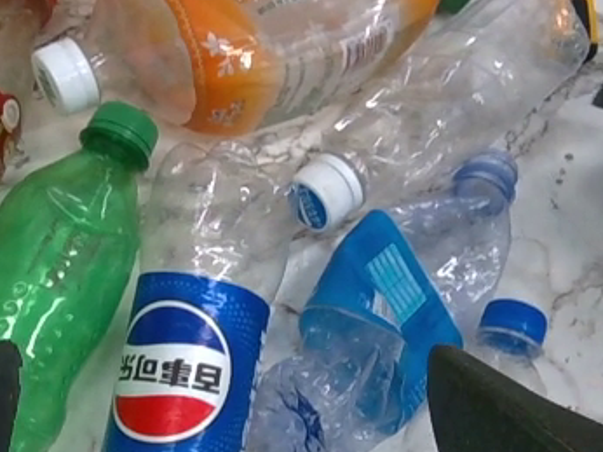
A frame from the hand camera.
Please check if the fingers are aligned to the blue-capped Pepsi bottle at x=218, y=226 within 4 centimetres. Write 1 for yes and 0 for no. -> 0
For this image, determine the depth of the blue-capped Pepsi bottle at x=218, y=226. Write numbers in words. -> Twenty-seven centimetres
